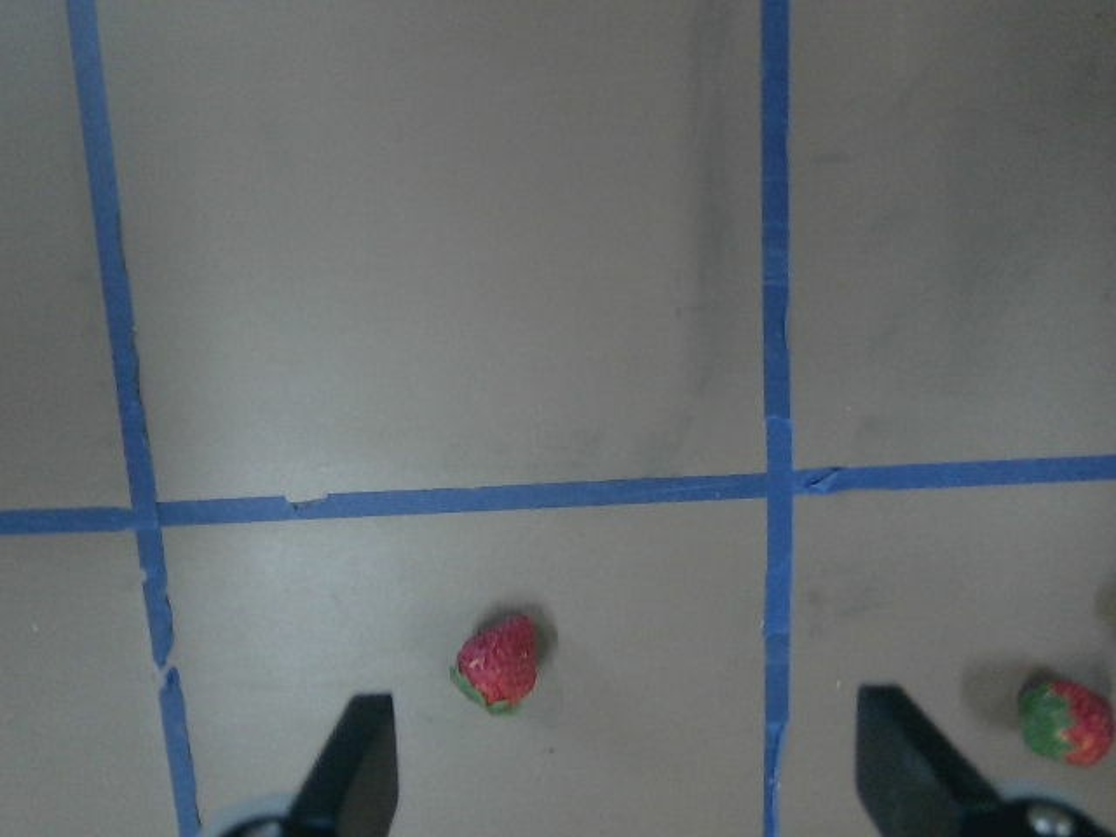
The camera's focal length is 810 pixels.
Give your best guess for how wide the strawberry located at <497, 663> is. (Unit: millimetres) My estimate is 35 mm.
